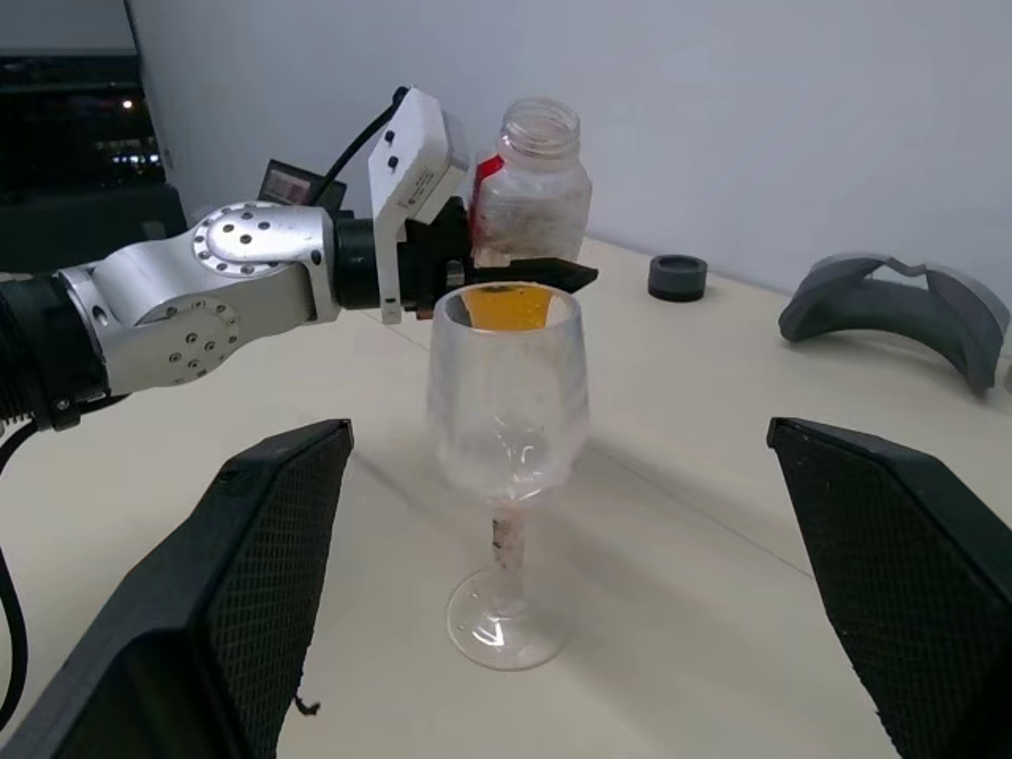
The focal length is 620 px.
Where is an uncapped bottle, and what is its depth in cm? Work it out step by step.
Position in the image: (536, 188)
Opposite edges: (531, 98), (531, 258)
Span in pixels = 258 - 98 = 160 px
Physical span ≈ 7.5 cm
Depth = focal length · physical span / span in pixels = 620 · 7.5 / 160 = 29.1 cm
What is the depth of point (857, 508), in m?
0.078
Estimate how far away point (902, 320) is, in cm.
53.4
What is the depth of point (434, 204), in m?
0.272
